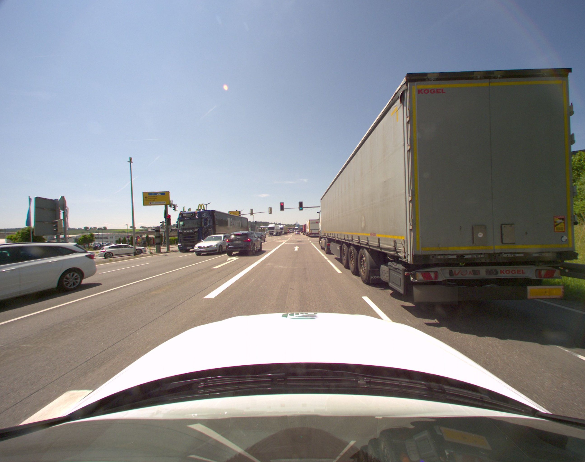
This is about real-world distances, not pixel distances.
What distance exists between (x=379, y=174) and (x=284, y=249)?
1528cm

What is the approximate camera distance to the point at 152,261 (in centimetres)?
1383

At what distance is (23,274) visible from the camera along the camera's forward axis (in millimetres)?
5329

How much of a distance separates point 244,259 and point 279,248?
26.3 ft

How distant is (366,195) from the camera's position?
5.59 meters

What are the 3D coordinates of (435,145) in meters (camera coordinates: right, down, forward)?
(1.93, -1.16, 3.05)

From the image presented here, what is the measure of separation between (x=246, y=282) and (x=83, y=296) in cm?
397

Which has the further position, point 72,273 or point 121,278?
point 121,278

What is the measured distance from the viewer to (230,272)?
826cm

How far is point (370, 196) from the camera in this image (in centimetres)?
533

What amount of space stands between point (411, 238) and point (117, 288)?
7.56m

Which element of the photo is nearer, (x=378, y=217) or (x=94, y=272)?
(x=378, y=217)

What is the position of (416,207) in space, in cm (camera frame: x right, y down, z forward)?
(175, -32, 320)

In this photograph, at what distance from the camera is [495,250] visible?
3.04 metres

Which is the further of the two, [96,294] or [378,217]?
[96,294]

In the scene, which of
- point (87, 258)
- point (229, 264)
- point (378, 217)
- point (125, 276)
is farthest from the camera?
point (229, 264)

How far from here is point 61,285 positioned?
6.17 meters

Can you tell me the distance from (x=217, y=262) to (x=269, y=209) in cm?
3363

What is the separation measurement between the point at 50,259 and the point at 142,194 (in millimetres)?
18832

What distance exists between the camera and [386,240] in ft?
14.3

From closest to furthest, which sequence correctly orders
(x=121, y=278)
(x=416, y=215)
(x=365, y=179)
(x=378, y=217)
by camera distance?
1. (x=416, y=215)
2. (x=378, y=217)
3. (x=365, y=179)
4. (x=121, y=278)

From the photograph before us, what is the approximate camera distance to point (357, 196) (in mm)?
6506

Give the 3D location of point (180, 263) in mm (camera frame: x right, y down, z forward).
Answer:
(-6405, 1823, 12044)
